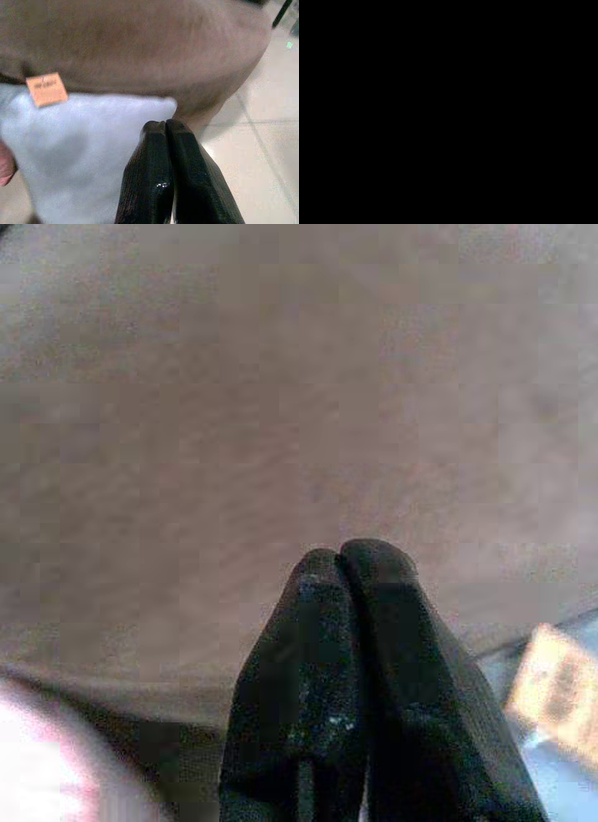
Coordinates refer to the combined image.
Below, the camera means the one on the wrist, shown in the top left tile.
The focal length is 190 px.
How much is the width of the orange tag at pixel x=47, y=89? (Unit: meters) A rough figure will do.
Answer: 0.04 m
I want to know how far the grey pillow at pixel x=93, y=148 is from the camera. (Unit: meters) A rough figure will do.
Answer: 0.26 m
What's the distance from my viewpoint to the orange tag at pixel x=47, y=89? (Unit: meters) A rough figure will do.
Answer: 0.26 m
